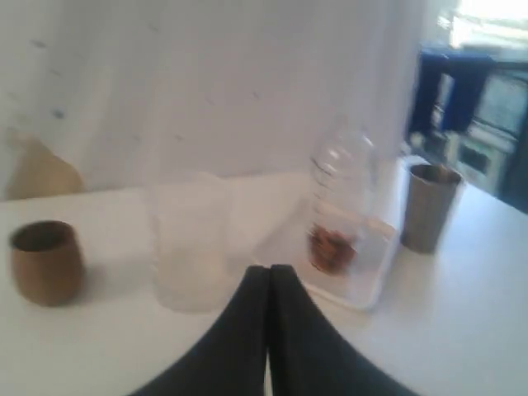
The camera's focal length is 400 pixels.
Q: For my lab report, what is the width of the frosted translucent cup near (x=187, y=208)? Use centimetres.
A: About 8.0 cm.
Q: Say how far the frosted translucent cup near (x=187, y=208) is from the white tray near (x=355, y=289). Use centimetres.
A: Approximately 25.9 cm.
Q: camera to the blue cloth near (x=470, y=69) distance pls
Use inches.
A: The depth is 64.0 in.
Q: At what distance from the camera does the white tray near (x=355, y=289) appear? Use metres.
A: The depth is 0.543 m.
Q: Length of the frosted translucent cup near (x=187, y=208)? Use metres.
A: I'd put the frosted translucent cup near (x=187, y=208) at 0.166 m.
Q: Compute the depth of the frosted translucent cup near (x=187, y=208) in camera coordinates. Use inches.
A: Close to 17.0 in.
